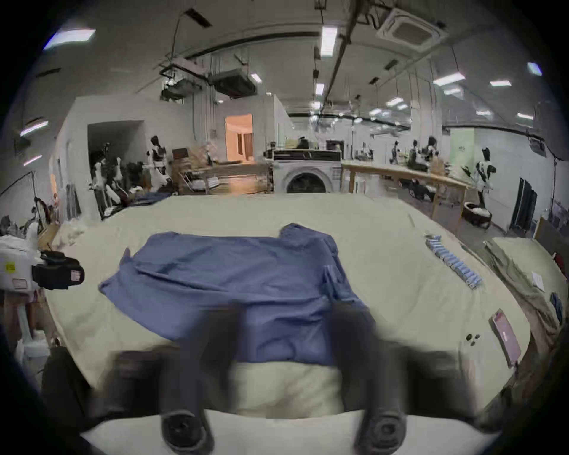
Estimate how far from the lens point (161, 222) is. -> 26.1 in
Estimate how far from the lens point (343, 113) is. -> 252.3 in
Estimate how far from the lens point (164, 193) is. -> 43.7 in
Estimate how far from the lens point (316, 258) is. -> 14.3 in
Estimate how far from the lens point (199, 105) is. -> 179.2 in
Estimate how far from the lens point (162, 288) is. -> 11.5 in
